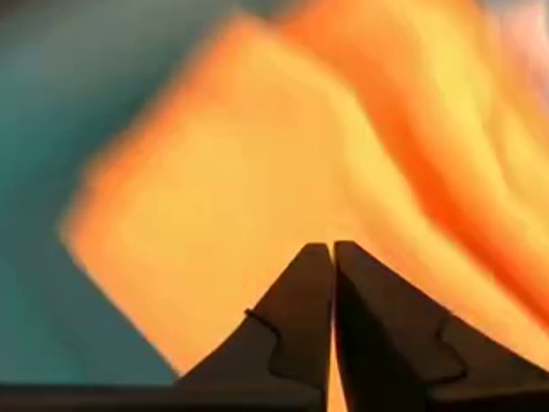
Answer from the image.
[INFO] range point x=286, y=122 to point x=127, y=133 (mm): 44
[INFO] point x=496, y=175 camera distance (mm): 147
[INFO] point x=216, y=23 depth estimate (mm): 156
